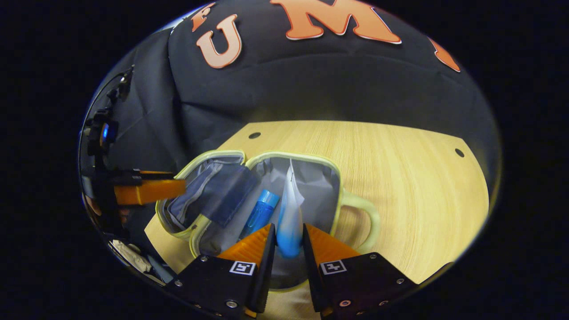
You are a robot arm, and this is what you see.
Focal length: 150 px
Q1. How far away does the suitcase seen at column 293, row 156 sit from the point where this was shot?
[A] 60 centimetres
[B] 30 centimetres
[C] 241 centimetres
[D] 120 centimetres
A1. [B]

Q2. Is the blue bottle seen at column 261, row 212 more than 20 centimetres from where the picture was taken?
[A] Yes
[B] No
A2. [A]

Q3. Verify: the white-to-blue tube seen at column 290, row 218 has smaller depth from the camera than the loop handle seen at column 366, row 218.
[A] No
[B] Yes
A3. [B]

Q4. Range to point column 307, row 231?
[A] 9 centimetres
[B] 12 centimetres
A4. [B]

Q5. Estimate the real-world distance between the blue bottle seen at column 261, row 212 and the suitcase seen at column 293, row 156.
[A] 30 centimetres
[B] 14 centimetres
A5. [B]

Q6. how far apart the white-to-blue tube seen at column 290, row 218 and the loop handle seen at column 366, row 218
[A] 19 centimetres
[B] 62 centimetres
[C] 114 centimetres
[D] 34 centimetres
A6. [A]

